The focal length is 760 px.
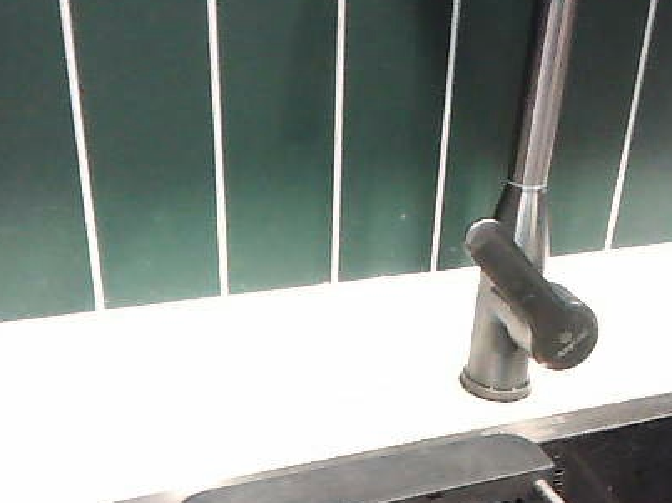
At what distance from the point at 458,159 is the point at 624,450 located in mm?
220

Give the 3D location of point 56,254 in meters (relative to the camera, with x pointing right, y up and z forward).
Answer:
(-0.165, -0.002, 0.454)

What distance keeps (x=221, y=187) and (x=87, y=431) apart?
16.8 cm

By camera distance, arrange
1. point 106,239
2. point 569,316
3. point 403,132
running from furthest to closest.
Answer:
point 403,132 → point 106,239 → point 569,316

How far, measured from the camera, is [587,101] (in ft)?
1.796

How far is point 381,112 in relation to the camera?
49.4 centimetres

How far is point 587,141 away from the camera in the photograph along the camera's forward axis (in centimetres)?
56.1

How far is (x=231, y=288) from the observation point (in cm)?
50.3

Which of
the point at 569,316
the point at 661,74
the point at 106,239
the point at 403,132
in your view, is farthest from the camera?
the point at 661,74

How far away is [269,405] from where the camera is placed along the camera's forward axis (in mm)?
487

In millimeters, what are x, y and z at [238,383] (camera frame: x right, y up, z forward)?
(-66, -89, 509)

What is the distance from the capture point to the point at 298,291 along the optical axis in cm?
52.1

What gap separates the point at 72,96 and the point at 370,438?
0.852 ft

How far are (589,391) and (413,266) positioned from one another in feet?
0.490

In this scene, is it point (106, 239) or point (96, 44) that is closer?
point (96, 44)

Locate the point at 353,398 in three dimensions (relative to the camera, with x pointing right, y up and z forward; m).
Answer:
(0.012, -0.097, 0.496)

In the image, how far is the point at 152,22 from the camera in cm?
42.8

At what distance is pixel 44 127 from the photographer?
427 millimetres

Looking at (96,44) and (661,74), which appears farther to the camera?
(661,74)

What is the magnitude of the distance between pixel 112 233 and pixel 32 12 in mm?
127

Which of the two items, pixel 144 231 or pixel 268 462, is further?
pixel 144 231

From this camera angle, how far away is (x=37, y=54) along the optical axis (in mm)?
414

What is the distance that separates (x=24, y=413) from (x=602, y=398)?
0.375 m
